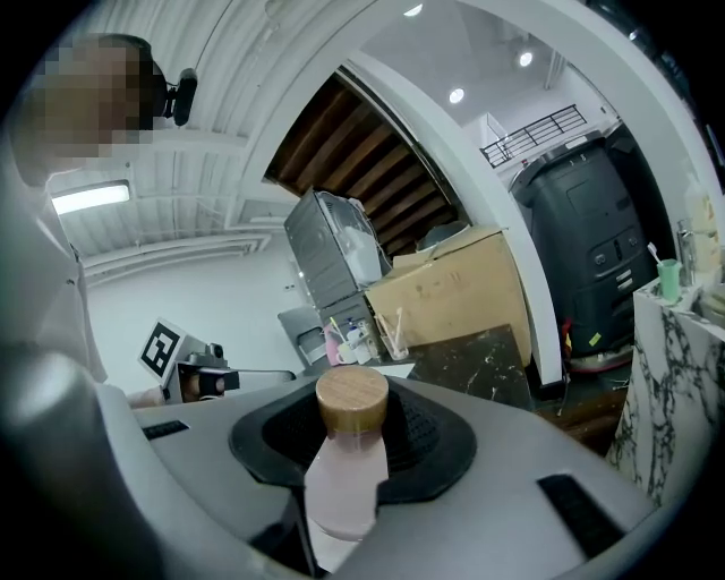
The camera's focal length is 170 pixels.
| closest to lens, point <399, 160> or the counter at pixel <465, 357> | counter at pixel <465, 357> |
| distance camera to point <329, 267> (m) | 1.2 |
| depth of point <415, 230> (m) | 2.4 |
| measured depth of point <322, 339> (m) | 2.6 |
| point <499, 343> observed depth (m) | 0.4 |
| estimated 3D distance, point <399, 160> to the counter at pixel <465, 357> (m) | 1.9 |
